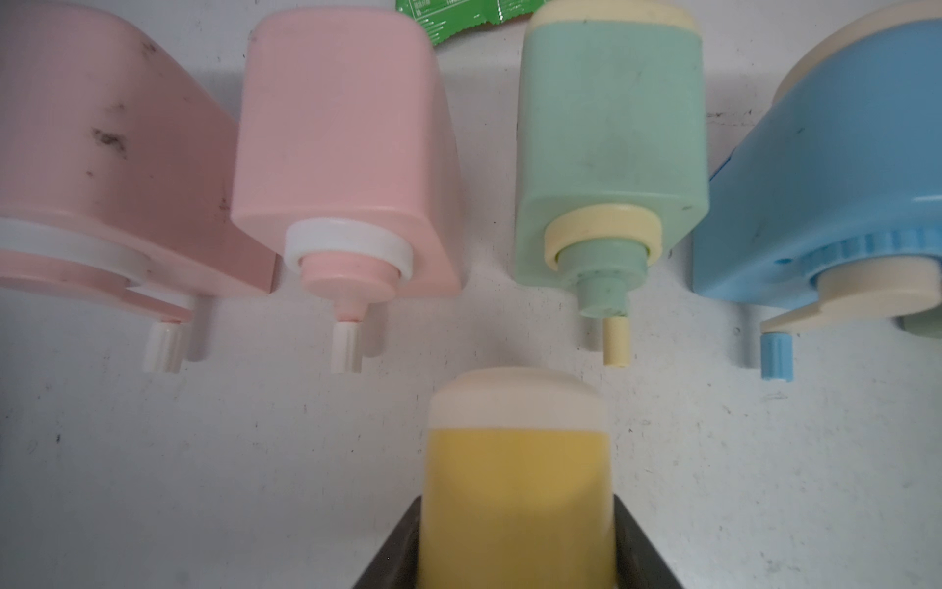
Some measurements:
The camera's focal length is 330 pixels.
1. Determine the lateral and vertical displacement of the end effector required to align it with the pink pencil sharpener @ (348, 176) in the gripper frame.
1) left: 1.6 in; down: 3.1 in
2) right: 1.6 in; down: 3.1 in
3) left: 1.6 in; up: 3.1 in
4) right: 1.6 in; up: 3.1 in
3)
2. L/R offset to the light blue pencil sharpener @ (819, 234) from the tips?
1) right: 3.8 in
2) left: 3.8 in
1)
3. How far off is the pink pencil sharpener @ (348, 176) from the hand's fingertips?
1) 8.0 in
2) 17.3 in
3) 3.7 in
3)
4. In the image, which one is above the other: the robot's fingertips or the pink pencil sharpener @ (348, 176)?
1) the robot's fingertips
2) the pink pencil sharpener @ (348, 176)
2)
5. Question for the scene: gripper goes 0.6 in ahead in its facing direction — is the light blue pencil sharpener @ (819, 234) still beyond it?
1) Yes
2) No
1)
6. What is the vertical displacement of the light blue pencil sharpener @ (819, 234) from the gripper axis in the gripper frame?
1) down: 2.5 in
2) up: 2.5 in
2)
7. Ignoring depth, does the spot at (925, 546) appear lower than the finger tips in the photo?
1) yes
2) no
1)
